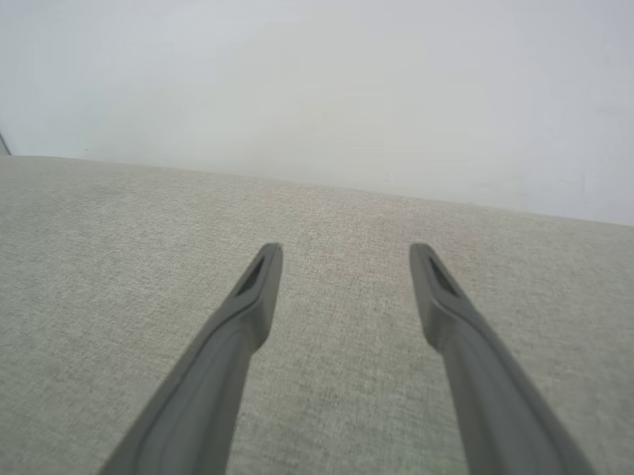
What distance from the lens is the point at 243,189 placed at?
0.334 m

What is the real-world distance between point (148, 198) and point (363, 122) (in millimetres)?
316

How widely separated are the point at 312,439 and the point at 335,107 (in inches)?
17.94

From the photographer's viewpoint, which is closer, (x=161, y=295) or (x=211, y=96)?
(x=161, y=295)

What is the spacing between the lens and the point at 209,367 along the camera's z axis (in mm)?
71

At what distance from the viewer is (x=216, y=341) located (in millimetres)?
76

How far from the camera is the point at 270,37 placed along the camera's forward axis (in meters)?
0.463

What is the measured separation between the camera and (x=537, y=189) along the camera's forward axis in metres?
0.446

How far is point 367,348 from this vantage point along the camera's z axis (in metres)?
0.154

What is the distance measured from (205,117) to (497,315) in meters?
0.556

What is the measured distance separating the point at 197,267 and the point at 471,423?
0.612 feet

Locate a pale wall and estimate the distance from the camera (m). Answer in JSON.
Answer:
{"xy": [382, 86], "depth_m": 0.446}

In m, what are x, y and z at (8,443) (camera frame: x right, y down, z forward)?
(-0.120, 0.080, 0.125)

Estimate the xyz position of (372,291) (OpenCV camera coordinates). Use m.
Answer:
(0.033, 0.032, 0.188)

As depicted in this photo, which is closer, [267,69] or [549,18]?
[549,18]

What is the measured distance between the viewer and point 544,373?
13.9 cm

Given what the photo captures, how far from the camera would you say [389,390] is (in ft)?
0.448

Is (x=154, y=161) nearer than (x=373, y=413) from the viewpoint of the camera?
No
